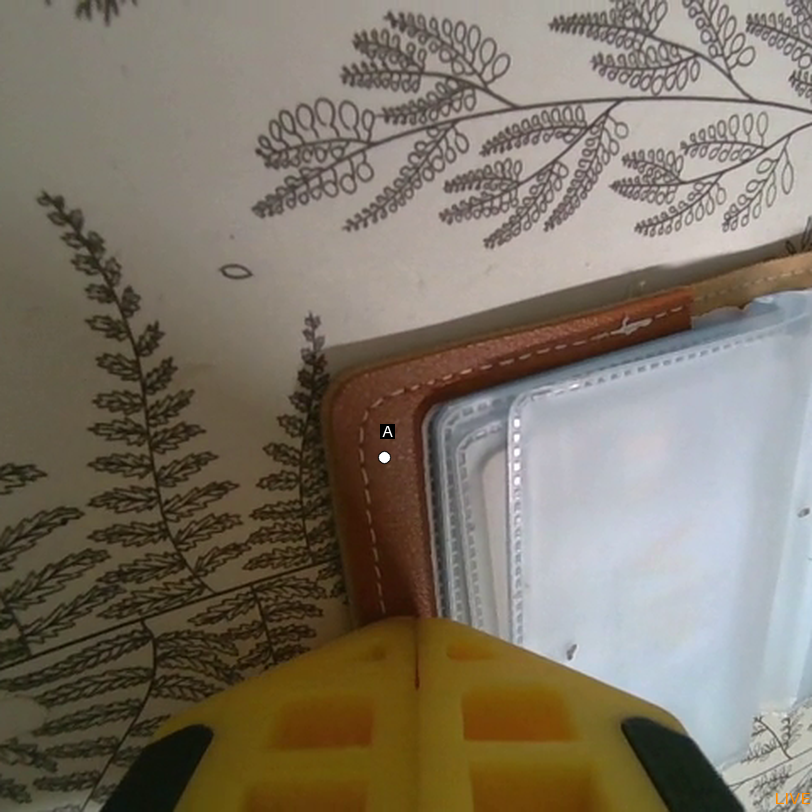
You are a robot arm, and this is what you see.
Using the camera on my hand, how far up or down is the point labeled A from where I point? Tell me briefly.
Roughly 30 mm up.
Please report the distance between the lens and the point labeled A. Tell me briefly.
It's roughly 82 mm from the lens.
